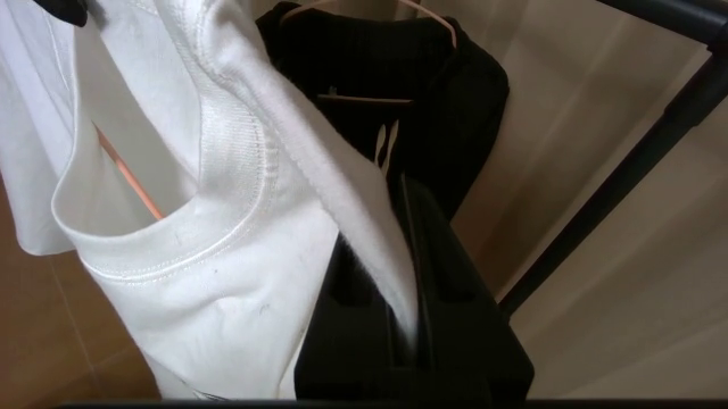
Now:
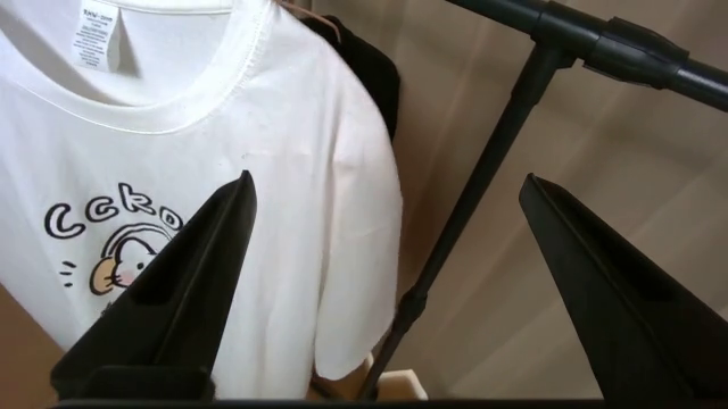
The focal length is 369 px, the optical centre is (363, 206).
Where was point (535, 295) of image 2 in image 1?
[631, 339]
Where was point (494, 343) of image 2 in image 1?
[571, 383]
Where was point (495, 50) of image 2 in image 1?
[624, 63]
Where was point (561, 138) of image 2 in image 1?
[694, 167]
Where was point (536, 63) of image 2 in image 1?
[707, 78]
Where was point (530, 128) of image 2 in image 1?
hidden
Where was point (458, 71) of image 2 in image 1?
[575, 83]
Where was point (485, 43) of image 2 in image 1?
[612, 55]
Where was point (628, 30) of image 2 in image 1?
out of view
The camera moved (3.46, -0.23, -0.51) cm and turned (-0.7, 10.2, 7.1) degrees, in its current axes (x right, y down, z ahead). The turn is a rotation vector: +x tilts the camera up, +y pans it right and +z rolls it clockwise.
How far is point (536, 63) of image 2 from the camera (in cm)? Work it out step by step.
In image 1: (707, 78)
Lens distortion: small
With the camera's turn undone = (707, 78) rotated by (0.7, -10.2, -7.1) degrees = (587, 57)
Disparity in x = 587 - 536 = 51 px
Pixels from centre = 587 - 363 = 224 px
Depth = (focal length · move right - pixels from centre · move ahead) / disparity = (369 · 3.46 - 224 · (-0.51)) / 51 = (1276.74 - (-114.24)) / 51 = 1390.98 / 51 = 27.3 cm
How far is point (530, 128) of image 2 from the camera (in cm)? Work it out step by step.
In image 1: hidden, so can't triangulate
Depth ≈ 55.3 cm
